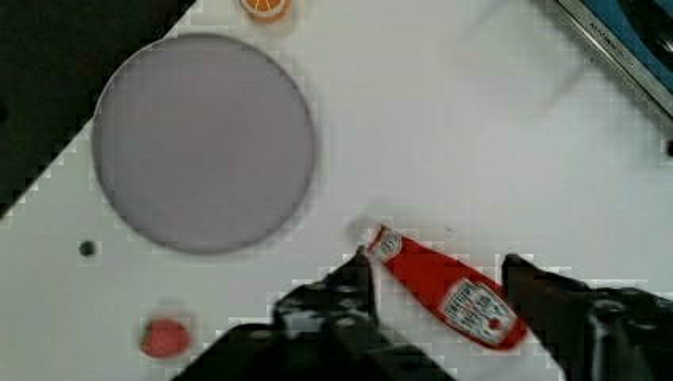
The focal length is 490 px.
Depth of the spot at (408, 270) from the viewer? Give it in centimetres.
56.2 centimetres

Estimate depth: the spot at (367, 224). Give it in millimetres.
579 millimetres

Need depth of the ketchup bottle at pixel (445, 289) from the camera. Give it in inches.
21.7 inches

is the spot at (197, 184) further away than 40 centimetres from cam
yes

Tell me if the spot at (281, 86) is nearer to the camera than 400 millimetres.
no

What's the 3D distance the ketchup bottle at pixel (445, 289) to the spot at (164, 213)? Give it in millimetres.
325 millimetres

